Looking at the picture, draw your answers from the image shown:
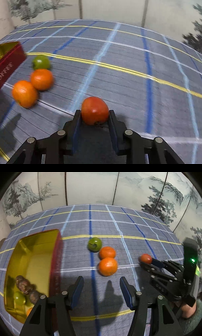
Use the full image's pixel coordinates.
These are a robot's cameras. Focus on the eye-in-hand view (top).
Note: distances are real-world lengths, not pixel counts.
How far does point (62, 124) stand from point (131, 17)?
0.792 meters

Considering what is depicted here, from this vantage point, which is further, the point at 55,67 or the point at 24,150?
the point at 55,67

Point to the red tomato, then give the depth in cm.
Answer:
[95,110], 10.0 cm

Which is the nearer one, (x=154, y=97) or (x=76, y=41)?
(x=154, y=97)

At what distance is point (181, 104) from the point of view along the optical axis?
0.458 ft

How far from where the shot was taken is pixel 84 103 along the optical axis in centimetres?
11.0

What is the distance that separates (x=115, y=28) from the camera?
350mm

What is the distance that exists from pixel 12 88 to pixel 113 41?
0.267 metres

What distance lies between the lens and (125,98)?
145 mm

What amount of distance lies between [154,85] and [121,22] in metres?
0.702

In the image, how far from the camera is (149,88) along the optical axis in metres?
0.159

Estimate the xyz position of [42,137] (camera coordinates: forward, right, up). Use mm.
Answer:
(99, -73, -69)

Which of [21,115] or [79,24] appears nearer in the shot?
[21,115]

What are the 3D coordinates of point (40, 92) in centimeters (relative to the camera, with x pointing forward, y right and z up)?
(14.4, -9.6, -1.7)

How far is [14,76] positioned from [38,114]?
0.126 m

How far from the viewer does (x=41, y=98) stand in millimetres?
138

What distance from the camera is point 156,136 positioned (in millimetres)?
106

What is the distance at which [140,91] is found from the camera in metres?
0.156
